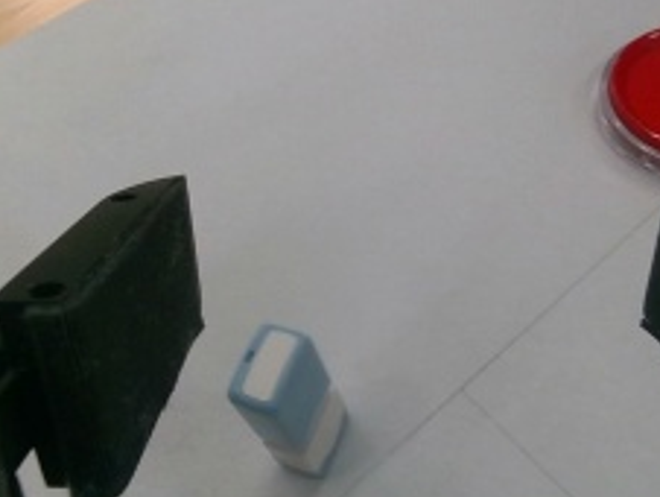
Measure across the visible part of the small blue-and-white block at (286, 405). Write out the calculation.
Real size ≈ 2.5 cm
Opposite edges: (255, 430), (329, 372)
Size in pixels = √((329 − 255)² + (430 − 372)²) = 94 px
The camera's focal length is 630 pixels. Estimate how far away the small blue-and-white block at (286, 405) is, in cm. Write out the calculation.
Distance = focal length × real size / size in pixels = 630 × 2.5 / 94 = 16.8 cm
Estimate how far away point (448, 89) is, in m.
0.28
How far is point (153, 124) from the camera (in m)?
0.29
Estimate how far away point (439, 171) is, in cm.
25.6
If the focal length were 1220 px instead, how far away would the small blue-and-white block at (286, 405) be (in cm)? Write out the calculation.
Distance = focal length × real size / size in pixels = 1220 × 2.5 / 94 = 32.4 cm
